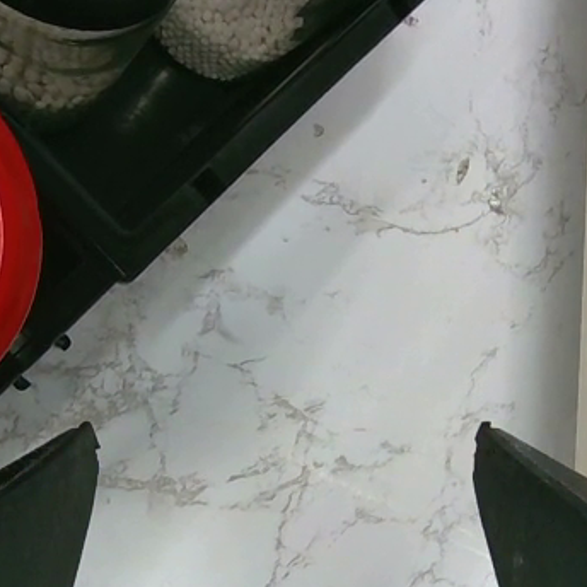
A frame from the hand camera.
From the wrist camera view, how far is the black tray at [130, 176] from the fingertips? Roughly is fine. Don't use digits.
fourteen centimetres
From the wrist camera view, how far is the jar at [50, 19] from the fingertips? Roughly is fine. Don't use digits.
eleven centimetres
